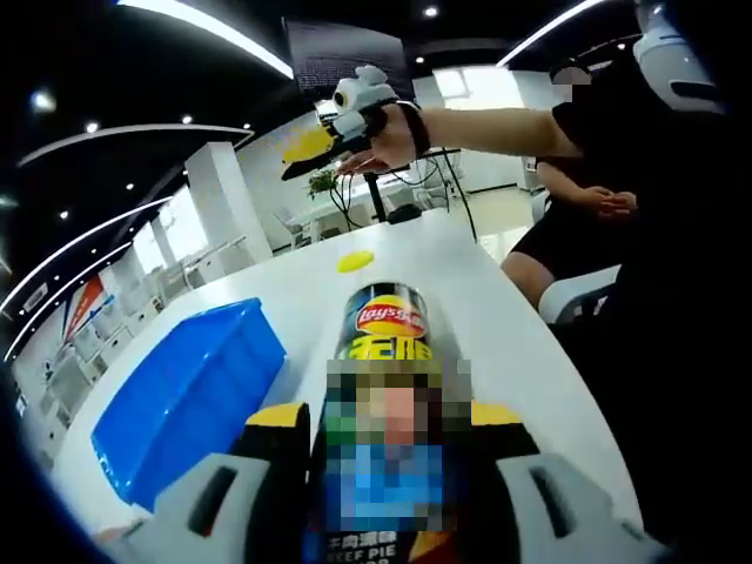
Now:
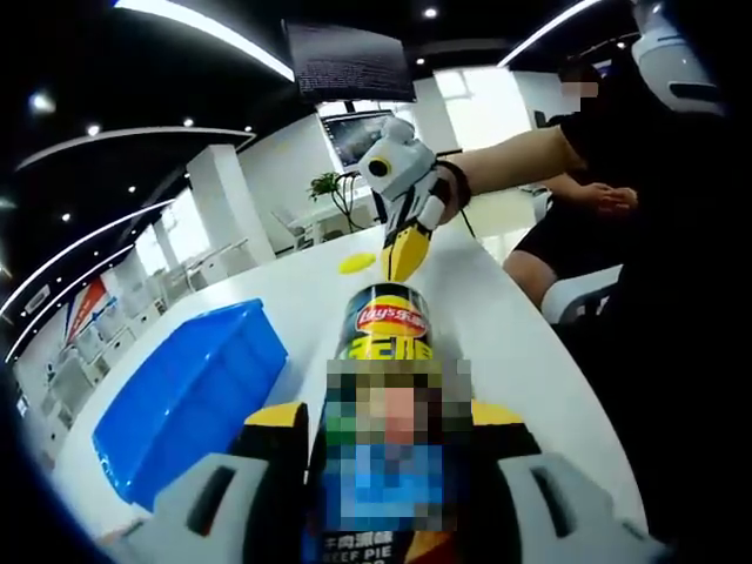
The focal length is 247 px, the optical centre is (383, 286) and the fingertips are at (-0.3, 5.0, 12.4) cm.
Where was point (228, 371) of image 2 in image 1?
[226, 371]
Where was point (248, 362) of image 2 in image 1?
[246, 362]
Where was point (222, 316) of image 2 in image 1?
[220, 315]
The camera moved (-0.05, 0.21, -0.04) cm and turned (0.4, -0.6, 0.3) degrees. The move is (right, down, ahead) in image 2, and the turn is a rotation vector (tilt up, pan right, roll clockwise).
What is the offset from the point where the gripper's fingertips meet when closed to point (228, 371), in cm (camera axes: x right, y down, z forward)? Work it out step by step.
In image 1: (226, 371)
Lens distortion: too large to triangulate
Estimated depth: about 16.7 cm
Right of the camera: about -12.9 cm
Down from the camera: about 7.1 cm
From the fingertips = (right, down, depth) - fingertips = (-12.9, 7.1, 16.7) - (-0.3, 5.0, 12.4) = (-12.6, 2.1, 4.3) cm
Between the fingers? no
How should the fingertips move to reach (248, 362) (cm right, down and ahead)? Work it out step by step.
In image 1: (246, 362)
Lens distortion: too large to triangulate
Estimated depth: about 19.5 cm
Right of the camera: about -12.5 cm
Down from the camera: about 7.0 cm
From the fingertips = (right, down, depth) - fingertips = (-12.5, 7.0, 19.5) - (-0.3, 5.0, 12.4) = (-12.2, 2.0, 7.1) cm
Between the fingers? no
